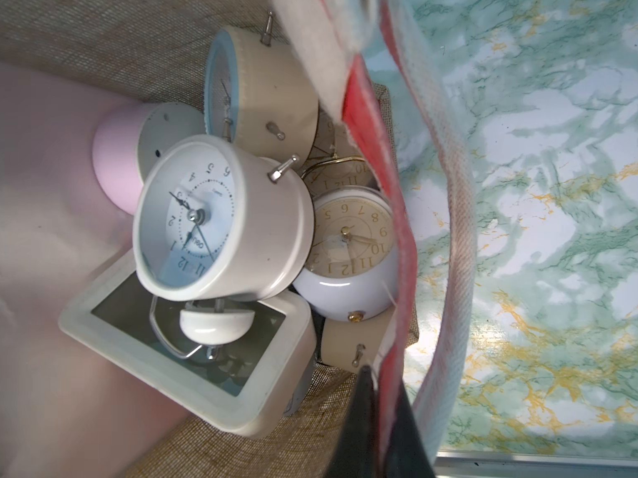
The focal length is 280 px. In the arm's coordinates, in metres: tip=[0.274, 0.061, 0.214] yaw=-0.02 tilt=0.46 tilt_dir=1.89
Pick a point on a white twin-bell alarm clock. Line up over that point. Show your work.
White twin-bell alarm clock: at (211, 220)
Where the gripper would land: (384, 304)
Gap right in the picture ≈ -0.085 m
Gap up in the picture ≈ 0.051 m
Picture right, in the arm's axes = (cos(yaw), sin(yaw)) = (cos(-0.02), sin(-0.02)) = (1.000, -0.020)
Picture up, in the arm's axes = (-sin(yaw), cos(yaw)) = (0.020, 1.000)
Move = gap right × picture right + gap up × picture up = -0.085 × (1.000, -0.020) + 0.051 × (0.020, 1.000) = (-0.084, 0.053) m
New position = tip + move = (0.274, 0.061) + (-0.084, 0.053) = (0.190, 0.114) m
Distance to move = √((-0.084)² + 0.053²) = 0.099 m
Lined up before the move (within 0.02 m)? 0.099 ≥ 0.02, so no
